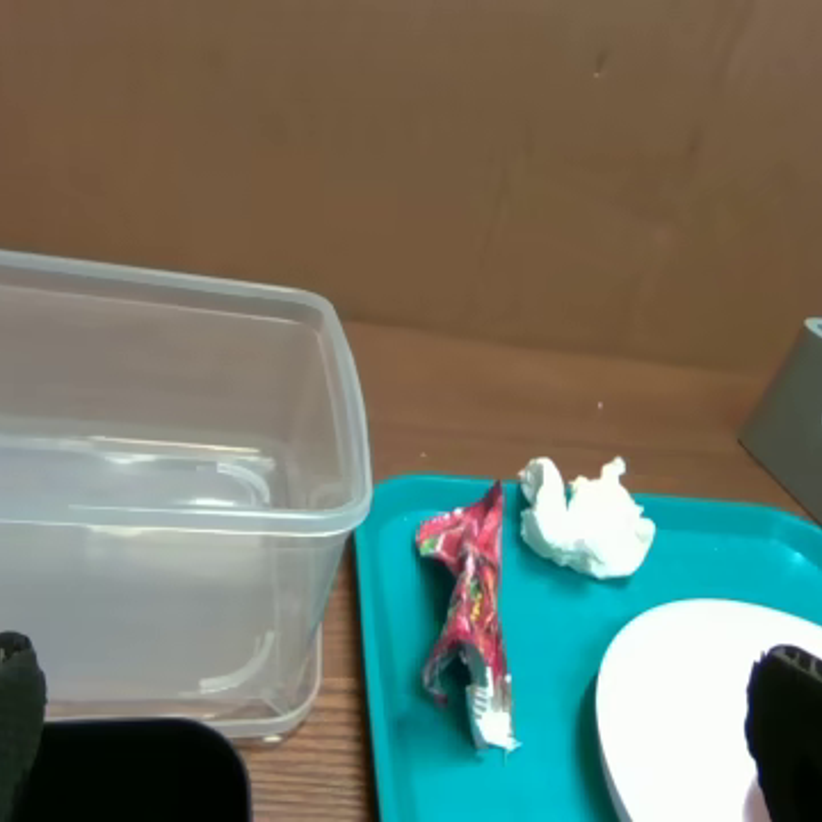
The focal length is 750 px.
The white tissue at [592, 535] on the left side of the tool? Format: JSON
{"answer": false}
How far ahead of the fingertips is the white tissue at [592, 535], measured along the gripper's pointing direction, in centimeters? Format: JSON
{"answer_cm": 24.2}
